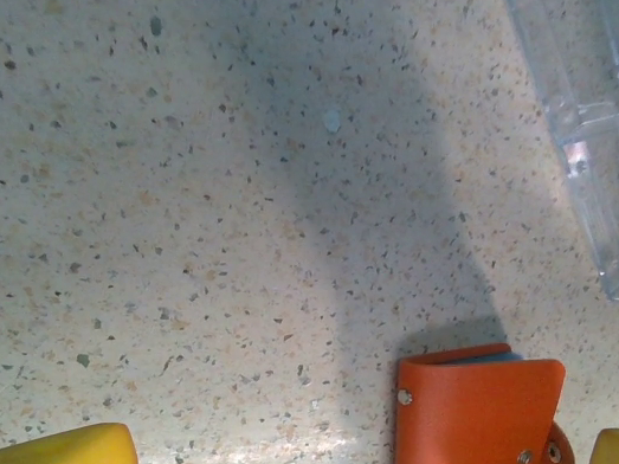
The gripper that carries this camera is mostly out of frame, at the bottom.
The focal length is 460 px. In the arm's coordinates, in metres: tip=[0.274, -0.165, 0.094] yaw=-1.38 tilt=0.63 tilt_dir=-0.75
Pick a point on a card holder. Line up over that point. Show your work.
Card holder: at (474, 453)
Where the gripper would land: (244, 353)
Gap right in the picture ≈ 0.094 m
Gap up in the picture ≈ -0.053 m
Picture right, in the arm's axes = (cos(yaw), sin(yaw)) = (cos(-1.38), sin(-1.38)) = (0.190, -0.982)
Picture up, in the arm's axes = (-sin(yaw), cos(yaw)) = (0.982, 0.190)
Move = gap right × picture right + gap up × picture up = 0.094 × (0.190, -0.982) + (-0.053) × (0.982, 0.190) = (-0.034, -0.102) m
Target = tip + move = (0.274, -0.165) + (-0.034, -0.102) = (0.240, -0.267) m
Length of the move = √((-0.034)² + (-0.102)²) = 0.108 m
Lined up to begin with (within 0.02 m)? 0.108 ≥ 0.02, so no
